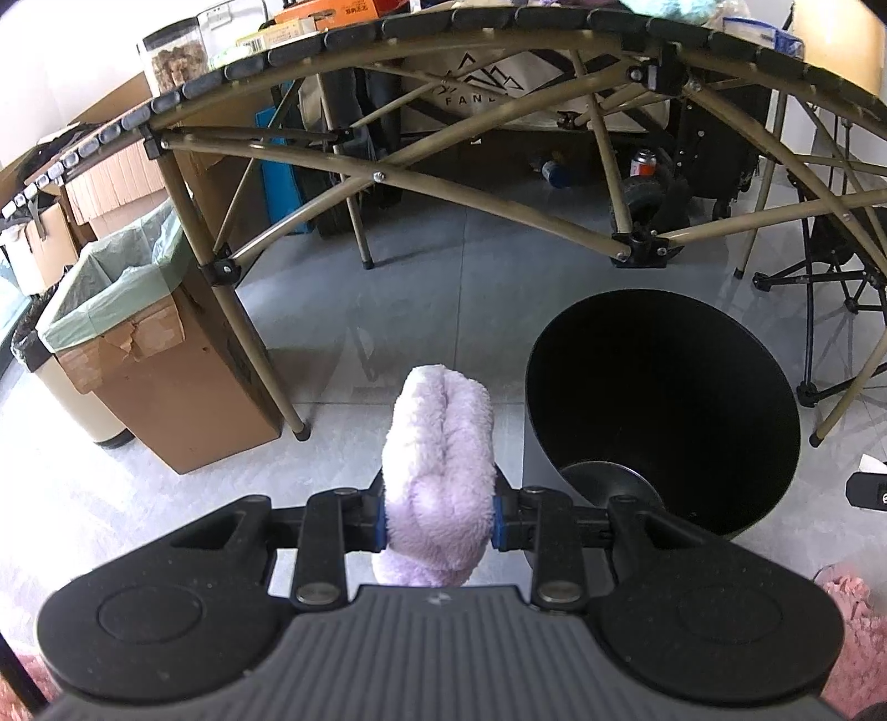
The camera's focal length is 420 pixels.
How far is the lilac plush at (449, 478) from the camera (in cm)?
12.4
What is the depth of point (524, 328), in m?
0.693
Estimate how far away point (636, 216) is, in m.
0.718
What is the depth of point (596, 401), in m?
0.421
